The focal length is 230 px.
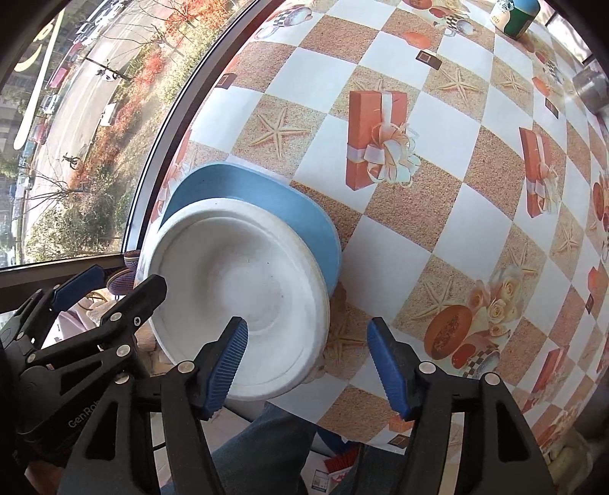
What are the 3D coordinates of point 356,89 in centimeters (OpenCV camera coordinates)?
(4.2, -13.9, 15.2)

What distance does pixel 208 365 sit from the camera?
0.076m

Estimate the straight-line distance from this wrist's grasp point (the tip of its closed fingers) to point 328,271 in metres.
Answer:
0.037

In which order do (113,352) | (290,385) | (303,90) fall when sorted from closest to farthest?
(113,352) < (290,385) < (303,90)

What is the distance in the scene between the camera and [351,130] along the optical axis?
15.8 cm

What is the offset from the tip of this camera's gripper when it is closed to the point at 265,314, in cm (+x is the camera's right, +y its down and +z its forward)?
(-2.8, 0.2, 2.9)

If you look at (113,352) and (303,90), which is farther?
(303,90)

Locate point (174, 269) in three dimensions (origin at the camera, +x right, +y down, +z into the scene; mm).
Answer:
(-92, 7, 148)

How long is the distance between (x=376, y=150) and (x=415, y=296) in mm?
113

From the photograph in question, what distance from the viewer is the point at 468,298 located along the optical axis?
15.1cm

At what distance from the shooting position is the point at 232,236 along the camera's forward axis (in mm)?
144

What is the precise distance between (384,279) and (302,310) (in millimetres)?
67

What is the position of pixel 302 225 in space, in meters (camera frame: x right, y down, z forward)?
(-0.001, -0.022, 0.156)

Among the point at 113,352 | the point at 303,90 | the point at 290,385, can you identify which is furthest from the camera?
the point at 303,90

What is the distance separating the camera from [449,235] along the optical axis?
15.1 centimetres

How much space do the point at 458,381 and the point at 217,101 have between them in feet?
0.872

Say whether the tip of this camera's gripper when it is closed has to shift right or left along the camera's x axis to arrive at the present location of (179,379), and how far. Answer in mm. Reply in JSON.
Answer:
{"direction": "left", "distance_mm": 45}

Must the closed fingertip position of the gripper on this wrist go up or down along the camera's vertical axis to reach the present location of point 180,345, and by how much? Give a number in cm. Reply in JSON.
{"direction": "down", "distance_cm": 2.7}

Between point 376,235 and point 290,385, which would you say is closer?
point 290,385

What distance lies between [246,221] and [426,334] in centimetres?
15.6

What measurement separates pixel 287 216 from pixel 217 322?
3.68 inches

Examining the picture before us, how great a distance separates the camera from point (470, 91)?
12.7cm

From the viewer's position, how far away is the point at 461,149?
0.140 meters

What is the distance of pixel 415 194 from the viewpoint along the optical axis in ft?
0.503

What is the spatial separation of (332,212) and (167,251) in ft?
0.394

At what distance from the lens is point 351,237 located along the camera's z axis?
16.7cm
